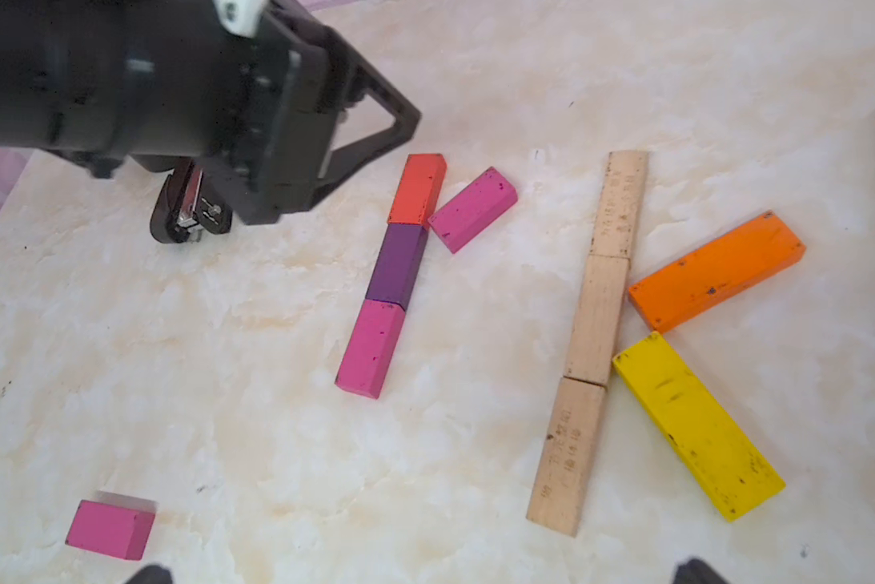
For the slowest grab of the orange block seen at (717,271), should the gripper parked at the right or left edge of the picture be used?
(A) right
(B) left
B
If someone blew on the yellow block seen at (696,427) from the side facing the middle of the photo, which way would it drift in the image, left or right?
(A) left
(B) right
B
